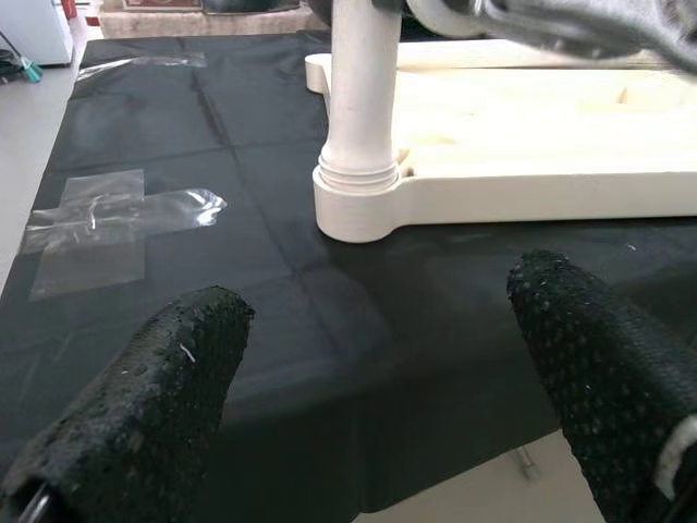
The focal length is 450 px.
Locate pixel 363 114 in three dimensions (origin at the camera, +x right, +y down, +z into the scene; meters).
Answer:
(0.008, -0.074, 0.228)

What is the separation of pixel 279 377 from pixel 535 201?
0.182 meters

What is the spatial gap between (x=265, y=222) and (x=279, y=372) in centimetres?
12.3

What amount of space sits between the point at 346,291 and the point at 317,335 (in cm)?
3.5

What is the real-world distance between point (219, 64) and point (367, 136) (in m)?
0.466

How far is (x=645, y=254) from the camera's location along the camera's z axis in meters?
0.268

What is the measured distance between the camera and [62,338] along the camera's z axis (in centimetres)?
20.7

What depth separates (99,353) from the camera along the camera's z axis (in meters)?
0.199

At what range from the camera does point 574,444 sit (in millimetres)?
76

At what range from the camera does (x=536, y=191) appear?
26.6 centimetres

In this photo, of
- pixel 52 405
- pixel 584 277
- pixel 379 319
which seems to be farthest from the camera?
pixel 379 319

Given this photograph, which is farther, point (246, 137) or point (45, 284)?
point (246, 137)

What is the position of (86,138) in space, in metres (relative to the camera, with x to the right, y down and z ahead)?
(-0.229, -0.108, 0.400)

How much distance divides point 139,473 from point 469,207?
9.52 inches

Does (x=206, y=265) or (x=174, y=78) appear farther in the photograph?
(x=174, y=78)

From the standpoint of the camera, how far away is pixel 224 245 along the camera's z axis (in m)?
0.272

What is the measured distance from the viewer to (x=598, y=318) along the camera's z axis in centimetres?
7.3

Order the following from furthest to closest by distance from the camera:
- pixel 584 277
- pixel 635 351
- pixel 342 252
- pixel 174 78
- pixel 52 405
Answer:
pixel 174 78 → pixel 342 252 → pixel 52 405 → pixel 584 277 → pixel 635 351

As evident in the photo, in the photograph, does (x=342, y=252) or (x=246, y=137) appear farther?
(x=246, y=137)

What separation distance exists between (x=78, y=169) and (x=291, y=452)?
0.285 meters

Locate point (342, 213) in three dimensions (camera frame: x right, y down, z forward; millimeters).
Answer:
(-3, -27, 255)

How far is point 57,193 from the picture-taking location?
0.320 m

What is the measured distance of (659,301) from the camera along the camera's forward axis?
255 mm
